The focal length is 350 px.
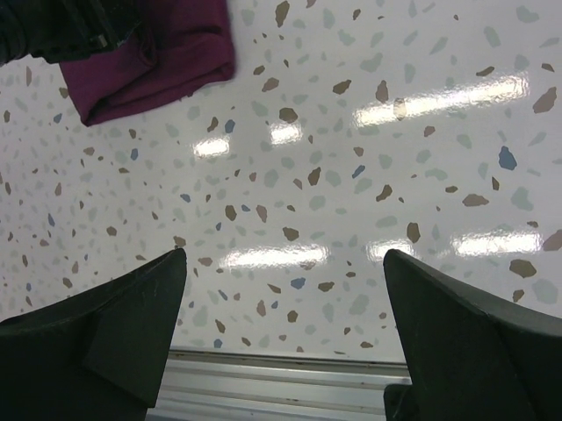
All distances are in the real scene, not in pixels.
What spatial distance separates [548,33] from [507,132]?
0.260ft

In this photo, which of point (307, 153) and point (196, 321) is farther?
point (196, 321)

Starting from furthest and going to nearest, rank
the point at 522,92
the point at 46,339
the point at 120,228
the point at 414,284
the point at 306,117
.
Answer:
the point at 120,228 → the point at 306,117 → the point at 522,92 → the point at 414,284 → the point at 46,339

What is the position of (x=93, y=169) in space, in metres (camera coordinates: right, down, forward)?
(-0.267, -0.064, 0.471)

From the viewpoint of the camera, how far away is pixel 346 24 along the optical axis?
327 millimetres

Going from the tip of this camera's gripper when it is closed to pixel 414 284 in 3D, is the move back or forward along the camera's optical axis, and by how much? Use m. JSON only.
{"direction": "back", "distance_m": 0.034}

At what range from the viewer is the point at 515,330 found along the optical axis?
0.211 feet

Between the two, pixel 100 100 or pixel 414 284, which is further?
pixel 100 100

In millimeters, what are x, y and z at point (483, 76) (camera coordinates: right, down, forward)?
(168, -120, 294)

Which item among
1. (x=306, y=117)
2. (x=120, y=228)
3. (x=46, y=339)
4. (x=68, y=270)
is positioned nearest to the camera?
(x=46, y=339)

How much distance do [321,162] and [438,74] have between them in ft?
0.436

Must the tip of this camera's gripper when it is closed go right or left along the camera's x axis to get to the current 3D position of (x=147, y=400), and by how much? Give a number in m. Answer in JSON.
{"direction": "left", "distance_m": 0.043}

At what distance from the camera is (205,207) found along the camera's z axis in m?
0.415

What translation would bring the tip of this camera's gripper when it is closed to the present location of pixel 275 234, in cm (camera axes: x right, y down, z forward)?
(-1.3, 0.3, 23.8)

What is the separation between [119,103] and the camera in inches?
16.49

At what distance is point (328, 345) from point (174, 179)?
0.268m

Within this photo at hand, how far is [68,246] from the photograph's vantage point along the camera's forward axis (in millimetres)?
513

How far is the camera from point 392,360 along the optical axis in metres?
0.360

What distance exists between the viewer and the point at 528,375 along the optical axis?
61 mm

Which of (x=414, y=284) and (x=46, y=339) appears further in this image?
(x=414, y=284)

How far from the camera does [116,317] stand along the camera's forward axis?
89mm

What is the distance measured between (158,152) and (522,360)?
431mm

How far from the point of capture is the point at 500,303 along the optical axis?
86 mm

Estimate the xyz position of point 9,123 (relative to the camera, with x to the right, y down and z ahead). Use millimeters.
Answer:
(-424, -141, 519)

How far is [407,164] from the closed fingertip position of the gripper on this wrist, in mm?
222

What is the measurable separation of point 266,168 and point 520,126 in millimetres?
240
